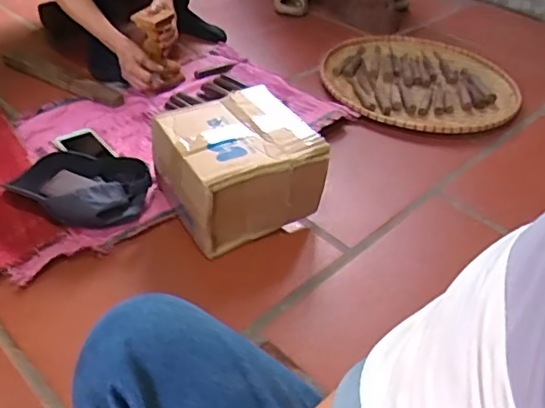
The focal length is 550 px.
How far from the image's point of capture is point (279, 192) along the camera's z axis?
0.887 meters

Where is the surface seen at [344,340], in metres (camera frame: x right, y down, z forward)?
(0.109, 0.208, 0.844)

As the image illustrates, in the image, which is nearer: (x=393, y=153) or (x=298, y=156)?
(x=298, y=156)

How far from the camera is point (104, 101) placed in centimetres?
125.6

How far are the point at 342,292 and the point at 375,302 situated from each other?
0.058 meters

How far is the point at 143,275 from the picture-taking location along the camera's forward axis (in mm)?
869

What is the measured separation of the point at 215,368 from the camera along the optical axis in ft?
1.219

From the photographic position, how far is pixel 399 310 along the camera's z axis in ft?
2.978

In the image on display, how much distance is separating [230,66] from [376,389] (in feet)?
4.264

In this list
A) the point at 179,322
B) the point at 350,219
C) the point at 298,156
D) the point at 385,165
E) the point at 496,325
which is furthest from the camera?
the point at 385,165

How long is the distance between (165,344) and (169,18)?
1.064 m

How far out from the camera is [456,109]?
1.337 meters

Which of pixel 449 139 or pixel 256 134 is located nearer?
pixel 256 134

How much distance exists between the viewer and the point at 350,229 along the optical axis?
101.1cm

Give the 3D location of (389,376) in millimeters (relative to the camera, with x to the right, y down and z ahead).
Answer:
(50, 74, 236)

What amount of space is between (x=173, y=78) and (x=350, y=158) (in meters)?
0.497

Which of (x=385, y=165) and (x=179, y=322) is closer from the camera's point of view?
(x=179, y=322)

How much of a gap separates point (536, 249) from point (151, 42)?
1.198 metres

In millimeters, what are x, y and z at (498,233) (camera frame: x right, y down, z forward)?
(421, 56, 1032)

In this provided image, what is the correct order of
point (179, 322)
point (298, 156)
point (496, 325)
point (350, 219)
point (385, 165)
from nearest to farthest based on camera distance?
point (496, 325)
point (179, 322)
point (298, 156)
point (350, 219)
point (385, 165)

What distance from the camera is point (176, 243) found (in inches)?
36.56

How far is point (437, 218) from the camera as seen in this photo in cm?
100.5

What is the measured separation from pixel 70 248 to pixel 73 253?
0.019 meters
